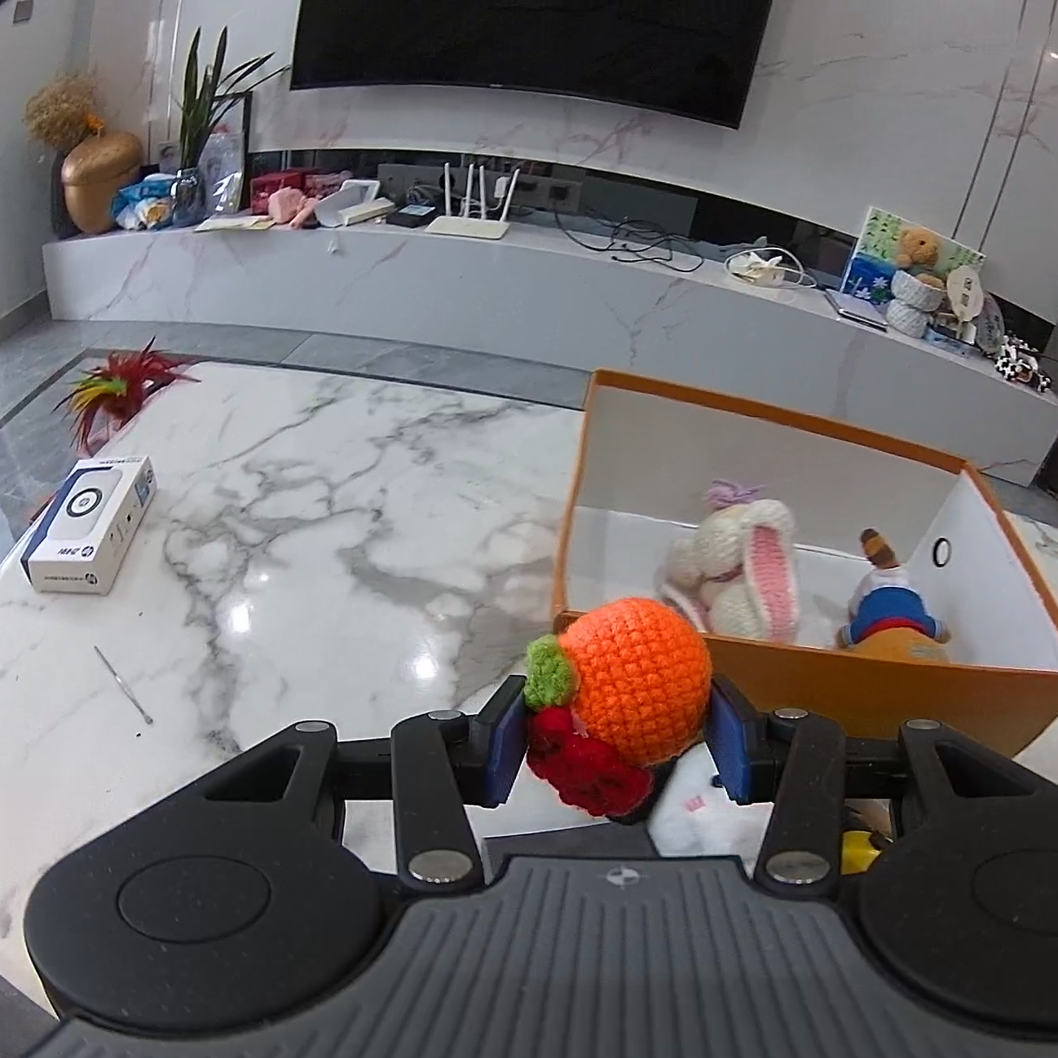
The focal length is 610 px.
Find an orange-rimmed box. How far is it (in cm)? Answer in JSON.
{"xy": [656, 439], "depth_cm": 41.3}
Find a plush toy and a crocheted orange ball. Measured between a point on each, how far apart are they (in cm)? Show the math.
Plush toy: pixel (733, 583), depth ~ 36.6 cm
Crocheted orange ball: pixel (642, 663), depth ~ 13.1 cm
Gap in the image plane ~ 6.3 cm
Depth gap = 36.6 - 13.1 = 23.5 cm
Distance = sqrt(gap in the image plane**2 + depth gap**2) = sqrt(6.3**2 + 23.5**2) = 24.3 cm
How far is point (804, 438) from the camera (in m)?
0.406
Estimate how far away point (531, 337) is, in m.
1.455
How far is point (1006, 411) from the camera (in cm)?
147.5
